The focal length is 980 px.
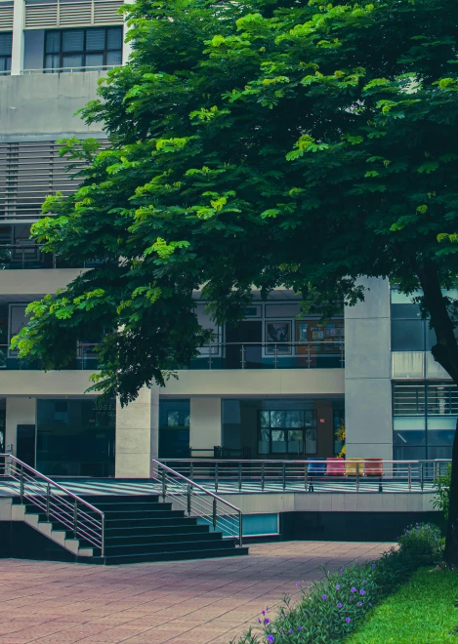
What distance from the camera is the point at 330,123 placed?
15.4 meters

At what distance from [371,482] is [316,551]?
255 inches

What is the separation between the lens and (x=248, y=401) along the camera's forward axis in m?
39.0

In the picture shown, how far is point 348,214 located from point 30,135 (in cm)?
1878

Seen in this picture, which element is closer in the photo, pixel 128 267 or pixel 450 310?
pixel 128 267

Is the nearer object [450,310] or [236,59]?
[236,59]

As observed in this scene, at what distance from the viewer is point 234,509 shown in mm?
22202

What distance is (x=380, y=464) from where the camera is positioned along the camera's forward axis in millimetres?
30495

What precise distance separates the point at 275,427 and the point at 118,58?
51.1 ft

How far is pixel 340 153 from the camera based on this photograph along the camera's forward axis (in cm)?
1419

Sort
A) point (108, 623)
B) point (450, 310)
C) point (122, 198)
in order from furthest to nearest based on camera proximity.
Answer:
1. point (450, 310)
2. point (122, 198)
3. point (108, 623)

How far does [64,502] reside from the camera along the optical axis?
1966 centimetres

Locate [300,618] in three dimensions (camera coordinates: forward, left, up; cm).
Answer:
(961, -70, -290)

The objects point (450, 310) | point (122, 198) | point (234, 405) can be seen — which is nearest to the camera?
point (122, 198)

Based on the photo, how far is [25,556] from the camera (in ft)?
63.6

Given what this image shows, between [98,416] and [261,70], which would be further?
[98,416]

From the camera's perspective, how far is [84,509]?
20714 mm

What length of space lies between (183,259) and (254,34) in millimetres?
3832

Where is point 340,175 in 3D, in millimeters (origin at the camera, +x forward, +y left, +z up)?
(14291, -1629, 2151)

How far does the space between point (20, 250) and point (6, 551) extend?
16122mm

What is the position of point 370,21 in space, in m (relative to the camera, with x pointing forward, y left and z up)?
(14.65, -2.13, 4.52)

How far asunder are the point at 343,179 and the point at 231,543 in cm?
1024

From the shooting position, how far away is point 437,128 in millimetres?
13963
